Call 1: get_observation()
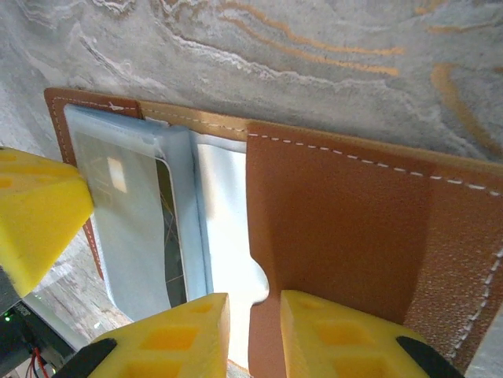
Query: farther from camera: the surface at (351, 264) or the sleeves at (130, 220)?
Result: The sleeves at (130, 220)
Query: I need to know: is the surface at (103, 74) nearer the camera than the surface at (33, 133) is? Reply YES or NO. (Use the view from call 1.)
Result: YES
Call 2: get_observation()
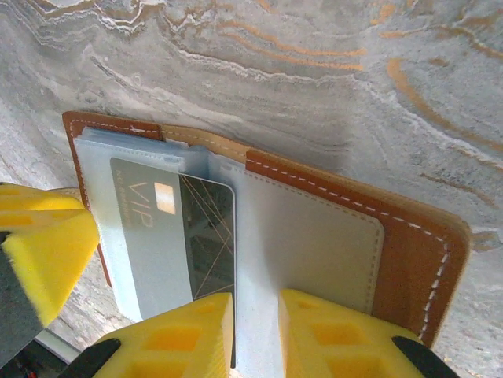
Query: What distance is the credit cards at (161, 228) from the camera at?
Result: 0.113 m
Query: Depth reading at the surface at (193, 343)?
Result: 0.071 m
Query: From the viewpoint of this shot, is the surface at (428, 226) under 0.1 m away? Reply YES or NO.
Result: YES
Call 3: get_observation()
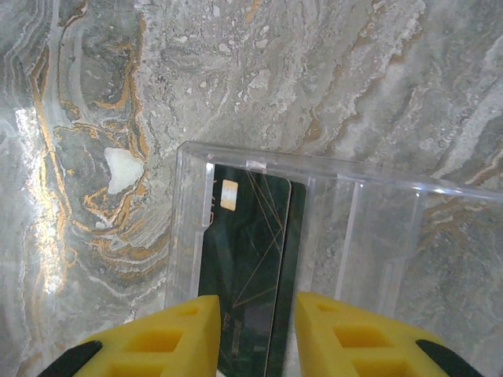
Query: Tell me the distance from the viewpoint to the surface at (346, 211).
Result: 0.152 m
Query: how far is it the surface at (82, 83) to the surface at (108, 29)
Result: 0.026 m
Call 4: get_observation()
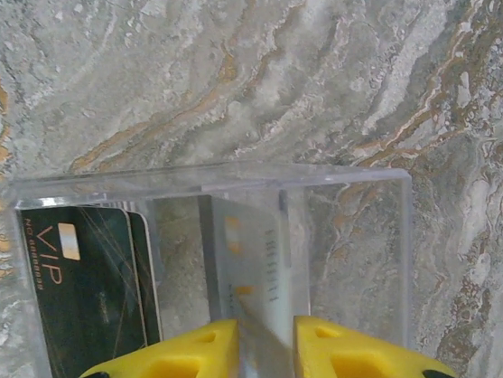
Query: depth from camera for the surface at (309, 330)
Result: 0.080 m
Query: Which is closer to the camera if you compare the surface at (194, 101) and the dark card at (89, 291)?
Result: The dark card at (89, 291)
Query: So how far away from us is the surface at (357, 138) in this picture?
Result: 0.156 m
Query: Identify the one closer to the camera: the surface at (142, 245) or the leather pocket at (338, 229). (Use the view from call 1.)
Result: The leather pocket at (338, 229)
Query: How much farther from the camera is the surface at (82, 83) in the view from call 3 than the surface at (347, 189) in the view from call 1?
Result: 0.067 m
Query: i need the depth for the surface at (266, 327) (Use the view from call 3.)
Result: 0.112 m
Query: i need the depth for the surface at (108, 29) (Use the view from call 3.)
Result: 0.132 m
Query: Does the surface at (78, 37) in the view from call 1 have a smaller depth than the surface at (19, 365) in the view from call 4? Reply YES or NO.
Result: YES
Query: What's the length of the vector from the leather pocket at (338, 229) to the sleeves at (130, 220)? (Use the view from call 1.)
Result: 0.071 m
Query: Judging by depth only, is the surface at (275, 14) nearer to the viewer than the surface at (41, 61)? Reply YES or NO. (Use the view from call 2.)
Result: YES
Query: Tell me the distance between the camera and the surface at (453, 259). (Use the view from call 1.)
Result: 0.061 m
